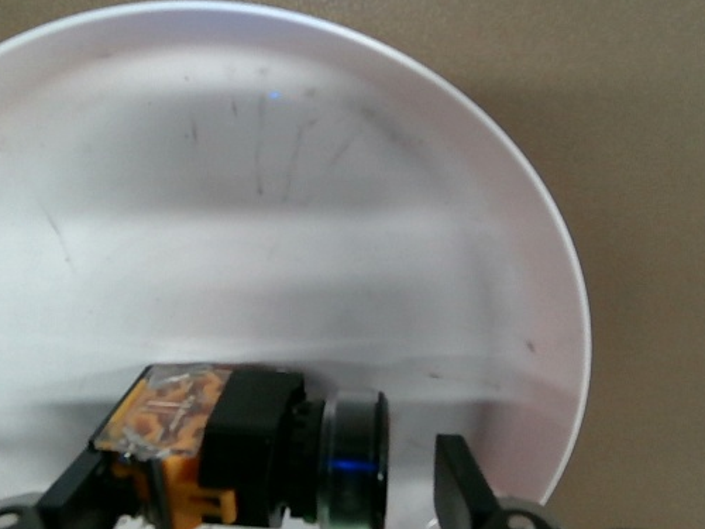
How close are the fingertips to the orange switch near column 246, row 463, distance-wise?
Around 4.8 centimetres to the orange switch near column 246, row 463.
